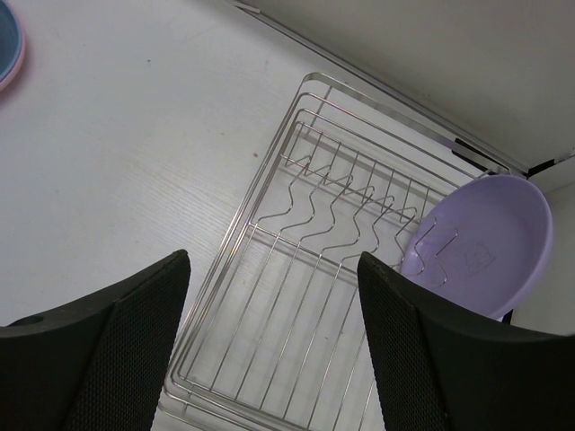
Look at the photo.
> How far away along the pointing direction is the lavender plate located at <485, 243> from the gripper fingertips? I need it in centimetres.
About 15.5 centimetres along the axis.
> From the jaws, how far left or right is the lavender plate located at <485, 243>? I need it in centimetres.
That's 23.5 centimetres to the right.
